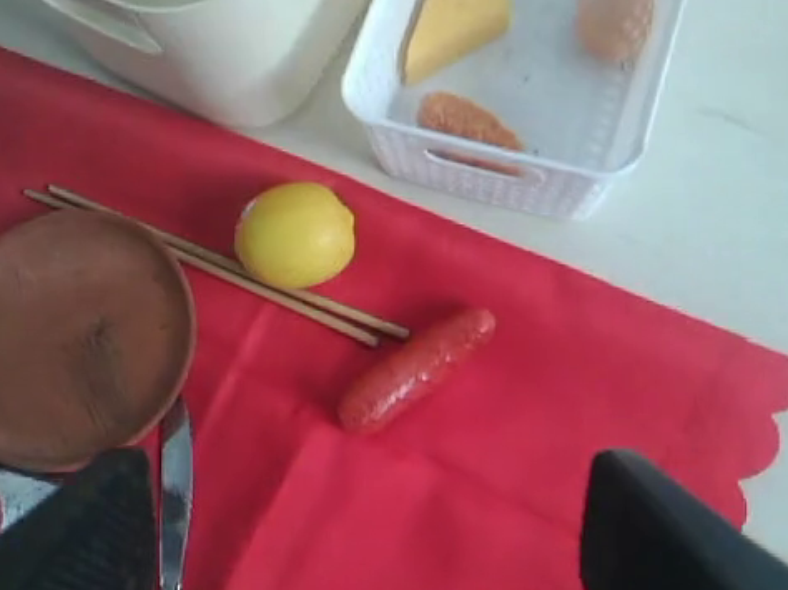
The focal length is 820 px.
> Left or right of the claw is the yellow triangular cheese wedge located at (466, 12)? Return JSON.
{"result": "right"}
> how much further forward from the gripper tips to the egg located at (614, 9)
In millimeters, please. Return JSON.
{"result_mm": 374}
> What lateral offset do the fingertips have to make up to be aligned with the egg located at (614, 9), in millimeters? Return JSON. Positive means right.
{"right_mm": 139}
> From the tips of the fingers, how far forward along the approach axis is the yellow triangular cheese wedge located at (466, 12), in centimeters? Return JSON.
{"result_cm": 38.9}
